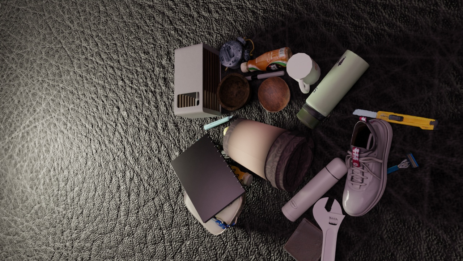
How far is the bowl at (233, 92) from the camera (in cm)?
109.2
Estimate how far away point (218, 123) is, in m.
1.14
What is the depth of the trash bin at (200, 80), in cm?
113.8
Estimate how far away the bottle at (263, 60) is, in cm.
104.7
